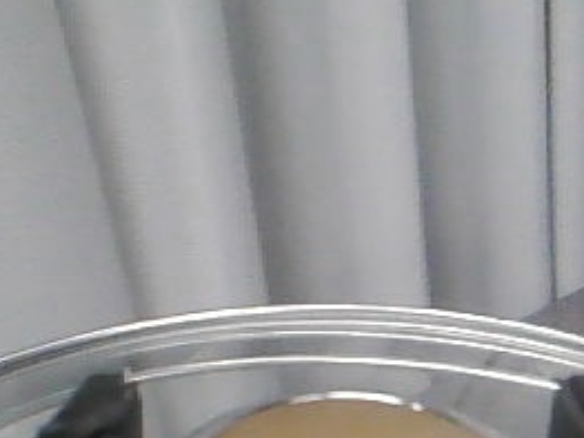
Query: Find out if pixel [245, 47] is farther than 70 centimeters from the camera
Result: no
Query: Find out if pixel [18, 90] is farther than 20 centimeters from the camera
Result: yes
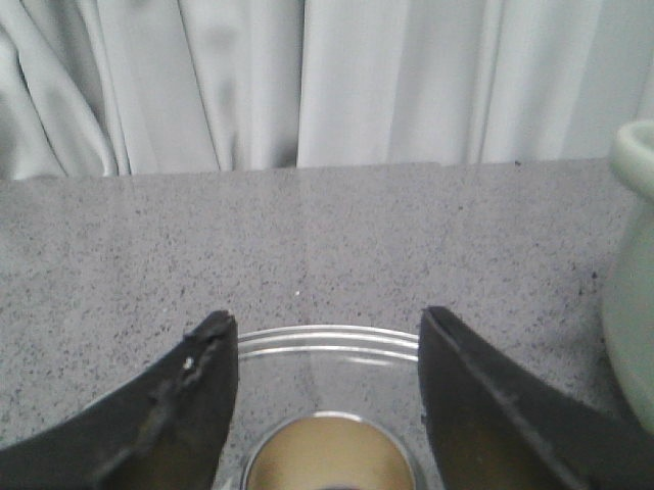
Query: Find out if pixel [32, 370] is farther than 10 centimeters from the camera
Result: yes
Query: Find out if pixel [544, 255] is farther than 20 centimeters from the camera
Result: yes
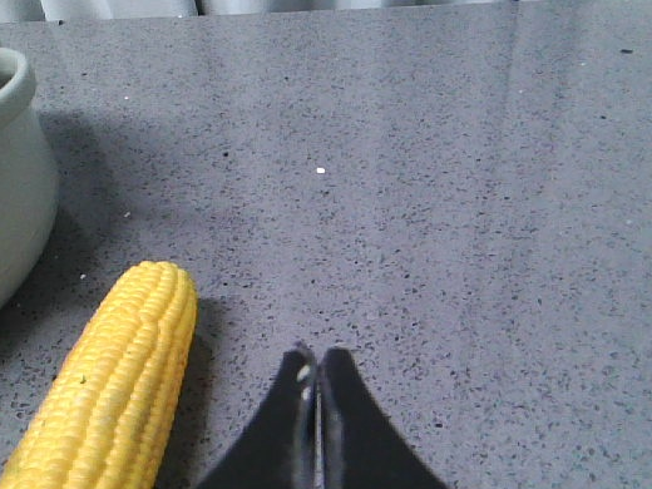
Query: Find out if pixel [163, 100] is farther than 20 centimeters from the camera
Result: yes
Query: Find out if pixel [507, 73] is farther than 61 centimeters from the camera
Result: no
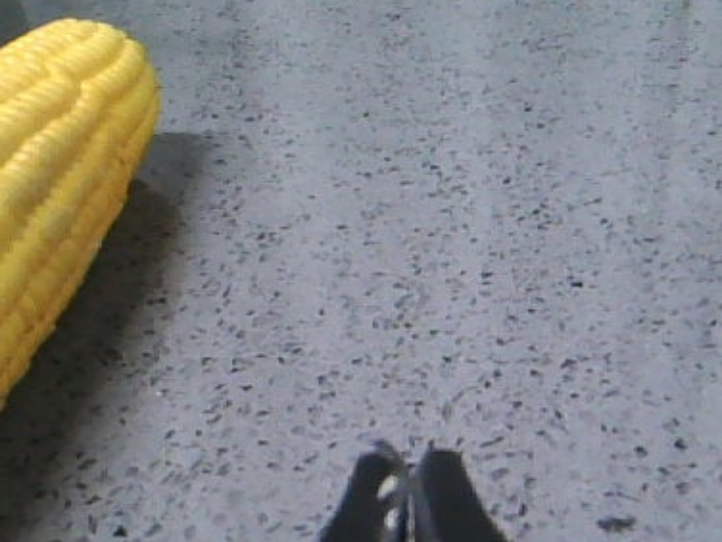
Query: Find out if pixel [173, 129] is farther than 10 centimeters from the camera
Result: yes
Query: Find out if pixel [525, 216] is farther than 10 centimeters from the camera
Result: yes
